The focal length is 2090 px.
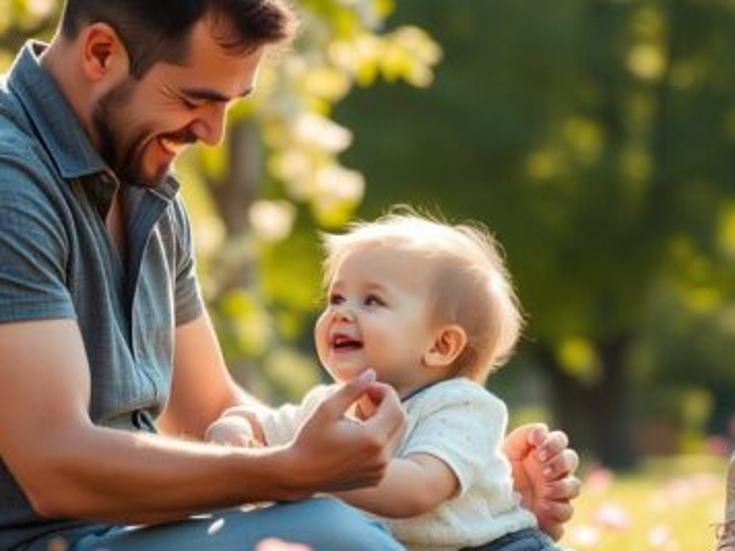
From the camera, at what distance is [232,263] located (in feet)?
45.8

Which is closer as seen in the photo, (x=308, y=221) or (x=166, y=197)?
(x=166, y=197)

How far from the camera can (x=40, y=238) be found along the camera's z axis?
351cm

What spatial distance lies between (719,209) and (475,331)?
24.1 m

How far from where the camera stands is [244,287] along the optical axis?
47.5 feet

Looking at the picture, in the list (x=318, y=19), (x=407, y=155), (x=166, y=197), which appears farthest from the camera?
(x=407, y=155)

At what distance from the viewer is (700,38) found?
93.3ft

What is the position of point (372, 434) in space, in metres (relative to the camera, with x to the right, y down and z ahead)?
(0.01, 0.26, 3.36)

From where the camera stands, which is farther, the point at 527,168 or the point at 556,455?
the point at 527,168

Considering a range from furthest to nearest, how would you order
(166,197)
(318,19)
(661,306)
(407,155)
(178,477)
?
1. (661,306)
2. (407,155)
3. (318,19)
4. (166,197)
5. (178,477)

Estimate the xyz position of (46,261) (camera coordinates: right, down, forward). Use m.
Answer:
(-0.54, -0.02, 3.51)

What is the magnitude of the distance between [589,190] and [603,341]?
3.21m

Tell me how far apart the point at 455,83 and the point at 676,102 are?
3202mm

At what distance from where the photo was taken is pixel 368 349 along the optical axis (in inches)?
168

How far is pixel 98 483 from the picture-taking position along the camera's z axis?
3.39 metres

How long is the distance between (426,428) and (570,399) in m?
28.0

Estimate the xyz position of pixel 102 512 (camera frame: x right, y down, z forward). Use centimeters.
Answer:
(-44, 39, 345)

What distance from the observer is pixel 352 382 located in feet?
11.3

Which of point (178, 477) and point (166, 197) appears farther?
point (166, 197)

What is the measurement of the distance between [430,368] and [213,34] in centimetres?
92

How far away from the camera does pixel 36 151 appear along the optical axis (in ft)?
12.1

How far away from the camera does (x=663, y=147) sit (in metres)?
28.2

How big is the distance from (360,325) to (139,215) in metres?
0.56
